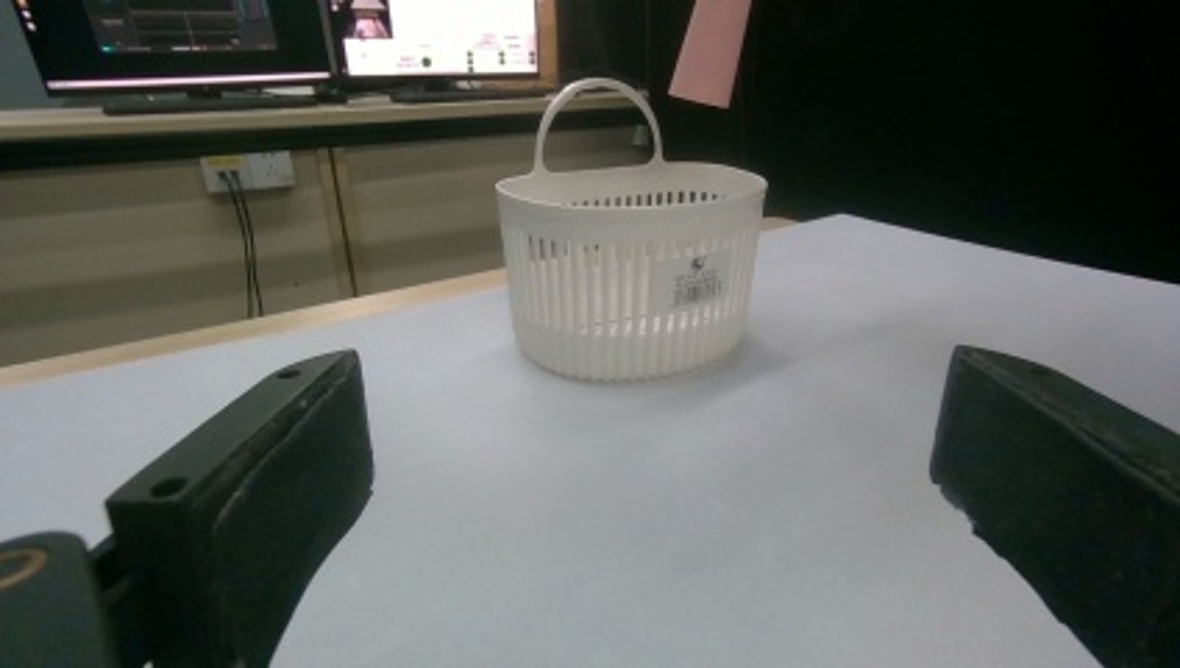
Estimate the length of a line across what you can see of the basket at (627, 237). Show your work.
Actual span ≈ 14.3 cm
Edge pixels: (498, 213), (754, 253)
Apparent span = √((754 - 498)² + (253 - 213)²) = 259 px
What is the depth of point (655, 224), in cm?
29.5
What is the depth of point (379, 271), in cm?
152.8
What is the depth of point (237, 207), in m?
1.289
